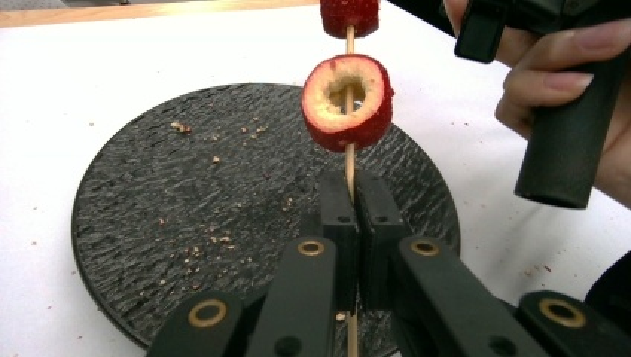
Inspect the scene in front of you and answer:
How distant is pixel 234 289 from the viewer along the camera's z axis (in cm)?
15.0

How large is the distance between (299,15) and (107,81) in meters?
0.265

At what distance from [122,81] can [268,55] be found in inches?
5.60

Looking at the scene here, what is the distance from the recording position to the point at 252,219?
183mm

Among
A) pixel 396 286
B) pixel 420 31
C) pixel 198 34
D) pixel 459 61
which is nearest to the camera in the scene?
pixel 396 286

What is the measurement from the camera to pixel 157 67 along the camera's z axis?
290mm

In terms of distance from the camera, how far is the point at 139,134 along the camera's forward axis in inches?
7.80

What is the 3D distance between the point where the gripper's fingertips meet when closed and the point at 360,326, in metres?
0.058

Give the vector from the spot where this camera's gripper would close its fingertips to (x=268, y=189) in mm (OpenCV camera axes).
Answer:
(-39, -1, 87)

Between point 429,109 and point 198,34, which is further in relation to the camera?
point 198,34

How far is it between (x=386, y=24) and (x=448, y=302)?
491 millimetres

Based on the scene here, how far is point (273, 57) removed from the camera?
1.117 ft

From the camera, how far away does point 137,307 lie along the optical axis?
0.424 feet

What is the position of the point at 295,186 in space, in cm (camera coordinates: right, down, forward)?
(-1.3, 0.5, 20.7)

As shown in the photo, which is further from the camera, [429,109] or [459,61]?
[459,61]

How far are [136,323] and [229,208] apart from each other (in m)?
0.075

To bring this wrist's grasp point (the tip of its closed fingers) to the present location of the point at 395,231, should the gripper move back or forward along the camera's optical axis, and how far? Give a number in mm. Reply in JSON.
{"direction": "back", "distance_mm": 38}

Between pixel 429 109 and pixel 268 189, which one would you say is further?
pixel 429 109

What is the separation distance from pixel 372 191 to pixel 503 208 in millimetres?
192

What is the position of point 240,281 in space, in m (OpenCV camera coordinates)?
(-0.036, 0.049, 0.154)

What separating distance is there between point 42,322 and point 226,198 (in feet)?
0.319

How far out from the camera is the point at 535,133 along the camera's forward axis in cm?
12.7

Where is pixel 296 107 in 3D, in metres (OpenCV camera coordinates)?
(-0.015, -0.055, 0.253)

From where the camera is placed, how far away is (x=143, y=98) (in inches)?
10.11

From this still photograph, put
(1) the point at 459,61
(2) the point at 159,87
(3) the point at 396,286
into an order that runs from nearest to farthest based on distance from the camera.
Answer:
(3) the point at 396,286 → (2) the point at 159,87 → (1) the point at 459,61

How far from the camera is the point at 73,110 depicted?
23.3 centimetres

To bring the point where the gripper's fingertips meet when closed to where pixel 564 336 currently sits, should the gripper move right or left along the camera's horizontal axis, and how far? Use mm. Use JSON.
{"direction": "right", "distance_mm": 30}
